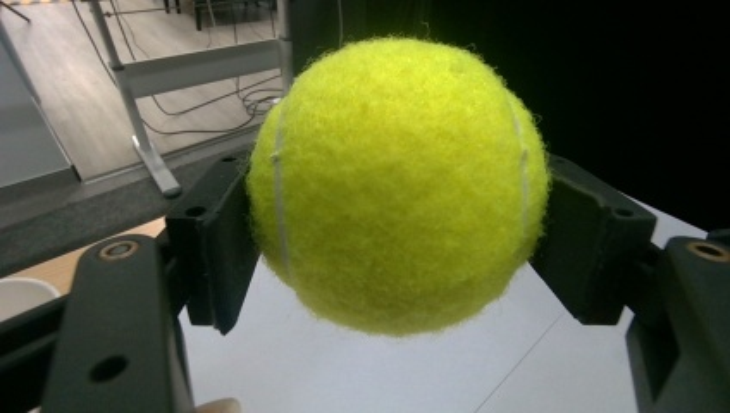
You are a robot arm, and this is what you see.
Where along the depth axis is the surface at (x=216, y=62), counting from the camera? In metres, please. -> 1.734
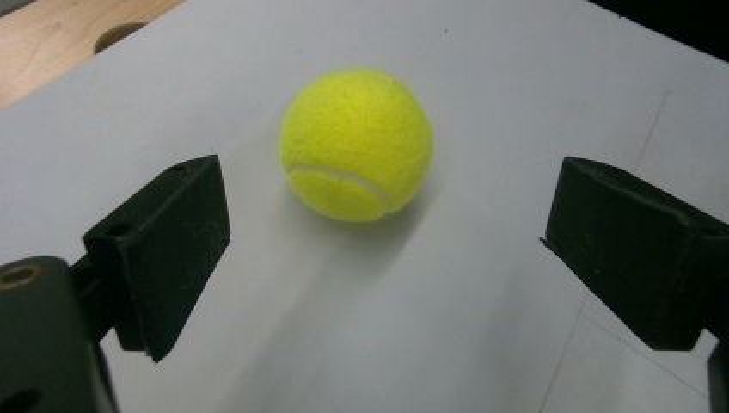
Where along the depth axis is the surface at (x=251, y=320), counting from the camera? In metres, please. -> 0.160
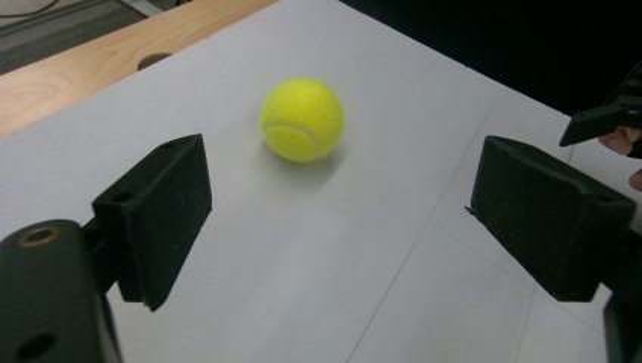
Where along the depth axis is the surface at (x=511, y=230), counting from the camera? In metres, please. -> 0.086
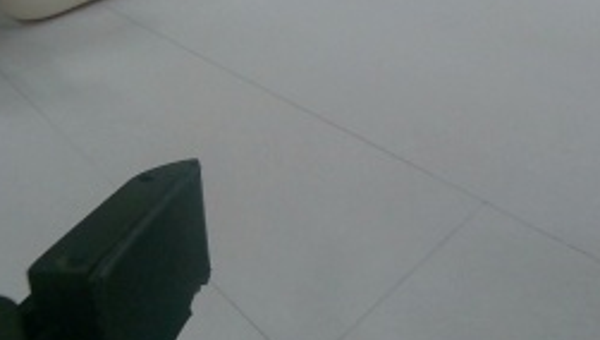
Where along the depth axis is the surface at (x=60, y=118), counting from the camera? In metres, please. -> 0.305
